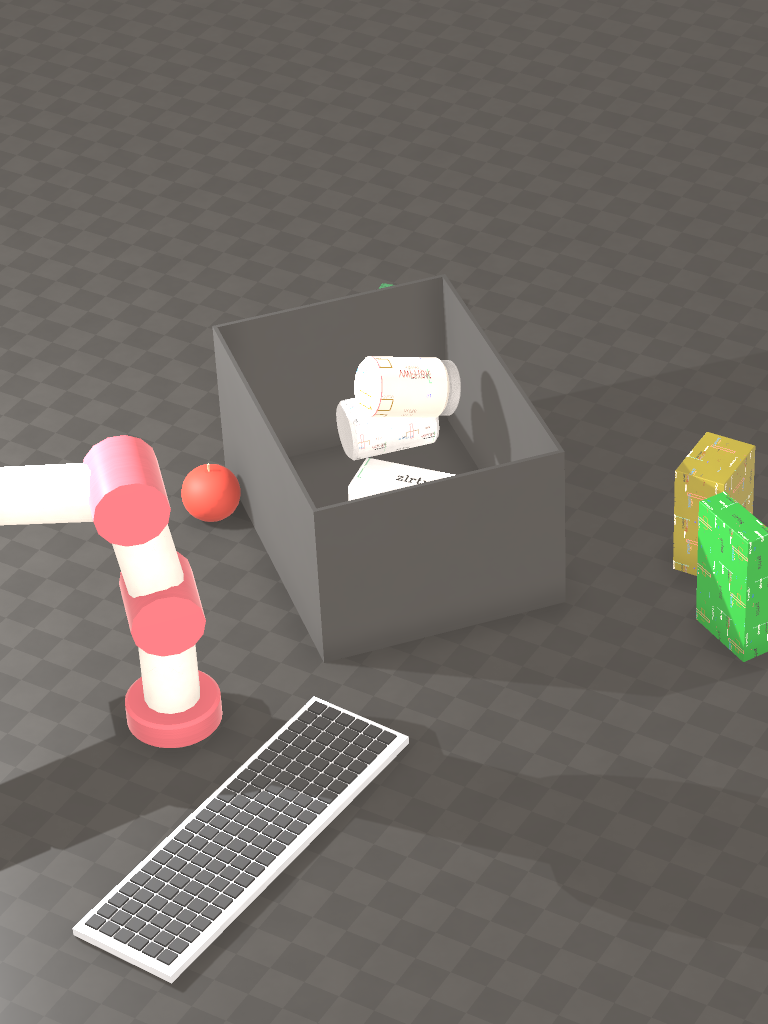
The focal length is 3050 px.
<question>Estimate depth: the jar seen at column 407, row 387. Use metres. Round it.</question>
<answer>3.6 m</answer>
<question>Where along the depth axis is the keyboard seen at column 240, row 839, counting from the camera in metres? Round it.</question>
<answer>3.3 m</answer>
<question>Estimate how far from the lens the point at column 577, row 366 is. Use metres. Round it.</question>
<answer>4.0 m</answer>
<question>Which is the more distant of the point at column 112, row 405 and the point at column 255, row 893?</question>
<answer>The point at column 112, row 405</answer>
